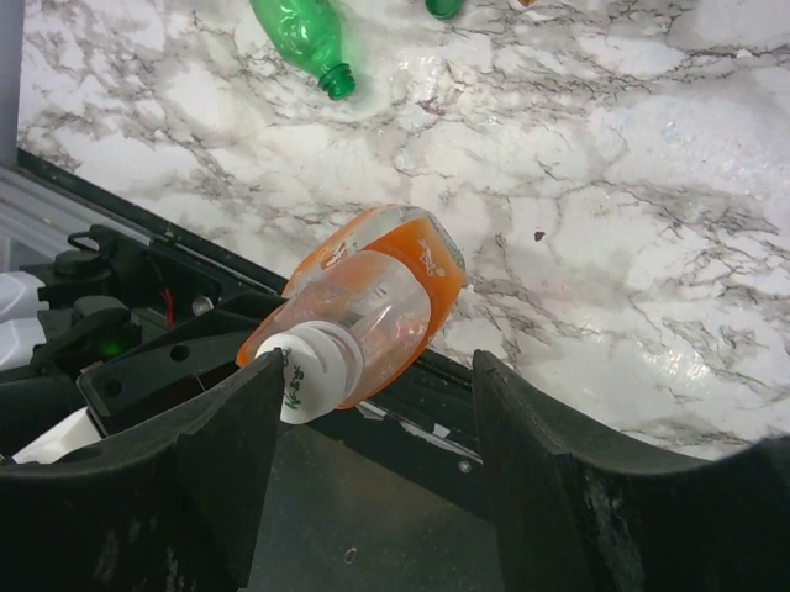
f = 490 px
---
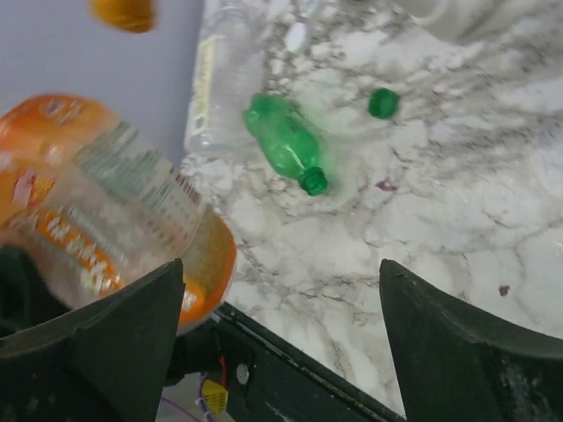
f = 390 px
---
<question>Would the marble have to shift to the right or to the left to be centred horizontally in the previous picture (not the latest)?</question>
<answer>left</answer>
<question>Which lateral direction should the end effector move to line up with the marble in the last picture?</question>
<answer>right</answer>
